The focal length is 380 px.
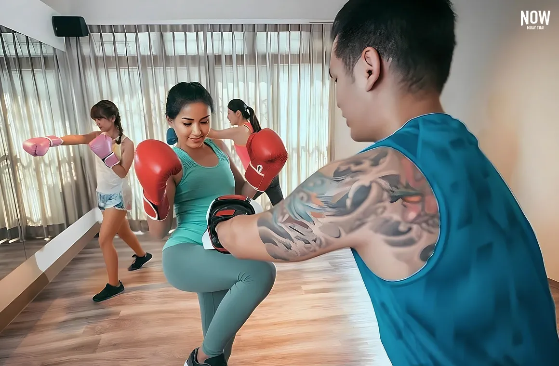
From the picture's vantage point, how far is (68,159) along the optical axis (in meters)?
3.34

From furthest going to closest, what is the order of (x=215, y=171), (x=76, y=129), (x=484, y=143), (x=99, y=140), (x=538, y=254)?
(x=76, y=129)
(x=484, y=143)
(x=99, y=140)
(x=215, y=171)
(x=538, y=254)

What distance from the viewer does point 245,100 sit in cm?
385

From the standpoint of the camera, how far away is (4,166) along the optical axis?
224 cm

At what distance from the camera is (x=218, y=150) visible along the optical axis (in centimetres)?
157

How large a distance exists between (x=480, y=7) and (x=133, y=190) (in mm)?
3495

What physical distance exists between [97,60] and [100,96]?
1.12ft

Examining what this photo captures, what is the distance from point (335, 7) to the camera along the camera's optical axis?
3.72 metres

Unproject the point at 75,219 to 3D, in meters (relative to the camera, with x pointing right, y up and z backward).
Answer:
(-1.81, -0.33, -3.37)

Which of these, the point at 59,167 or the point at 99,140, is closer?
the point at 99,140

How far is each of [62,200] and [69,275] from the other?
623 millimetres

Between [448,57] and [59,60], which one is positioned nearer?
[448,57]

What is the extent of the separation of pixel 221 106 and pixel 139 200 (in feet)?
4.25

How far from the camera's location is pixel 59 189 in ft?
10.1

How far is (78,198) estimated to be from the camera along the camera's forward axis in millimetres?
3500

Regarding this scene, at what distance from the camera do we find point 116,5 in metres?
3.49

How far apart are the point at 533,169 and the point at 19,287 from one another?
3.48 metres

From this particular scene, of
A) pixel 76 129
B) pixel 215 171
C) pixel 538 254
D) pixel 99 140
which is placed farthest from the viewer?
pixel 76 129

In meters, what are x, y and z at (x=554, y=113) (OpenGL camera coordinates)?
(1.75, 0.44, -2.42)

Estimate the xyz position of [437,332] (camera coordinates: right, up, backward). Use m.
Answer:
(0.25, -0.24, -0.60)

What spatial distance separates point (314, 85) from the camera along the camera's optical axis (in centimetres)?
394

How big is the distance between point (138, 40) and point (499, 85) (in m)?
3.17

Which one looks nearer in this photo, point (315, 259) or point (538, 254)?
point (538, 254)
